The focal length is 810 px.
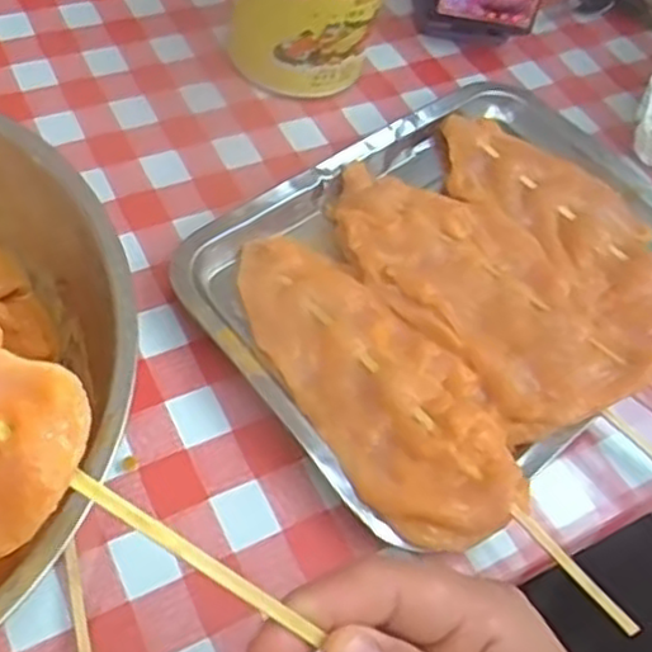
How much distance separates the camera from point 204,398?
16.09 inches

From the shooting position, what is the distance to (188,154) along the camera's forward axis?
495mm

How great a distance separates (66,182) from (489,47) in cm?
37.0

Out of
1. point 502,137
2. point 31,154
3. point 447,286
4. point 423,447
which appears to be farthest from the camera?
point 502,137

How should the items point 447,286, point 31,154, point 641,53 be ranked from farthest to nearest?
point 641,53 → point 447,286 → point 31,154

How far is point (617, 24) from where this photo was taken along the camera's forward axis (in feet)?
2.04

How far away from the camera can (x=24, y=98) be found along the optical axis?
48.8cm

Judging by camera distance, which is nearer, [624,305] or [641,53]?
[624,305]

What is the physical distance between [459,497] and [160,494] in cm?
13.3

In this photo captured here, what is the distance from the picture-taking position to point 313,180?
1.571 feet

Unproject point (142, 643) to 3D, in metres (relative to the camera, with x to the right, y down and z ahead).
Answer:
(-0.076, 0.129, 0.346)

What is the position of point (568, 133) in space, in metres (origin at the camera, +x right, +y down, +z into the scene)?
(0.154, -0.124, 0.529)

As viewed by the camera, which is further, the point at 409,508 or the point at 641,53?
the point at 641,53

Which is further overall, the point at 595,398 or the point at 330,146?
the point at 330,146

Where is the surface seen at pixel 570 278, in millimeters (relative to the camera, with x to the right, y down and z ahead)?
(132, -28, 463)

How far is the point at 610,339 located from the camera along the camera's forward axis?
0.44 metres

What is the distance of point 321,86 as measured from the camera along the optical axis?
0.53 meters

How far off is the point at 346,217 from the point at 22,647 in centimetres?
27.0

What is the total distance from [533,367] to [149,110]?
0.28 meters

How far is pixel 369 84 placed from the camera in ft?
1.83

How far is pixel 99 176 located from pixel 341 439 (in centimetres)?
21.0

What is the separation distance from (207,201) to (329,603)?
28.0 centimetres

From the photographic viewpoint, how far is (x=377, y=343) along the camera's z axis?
41.9 cm
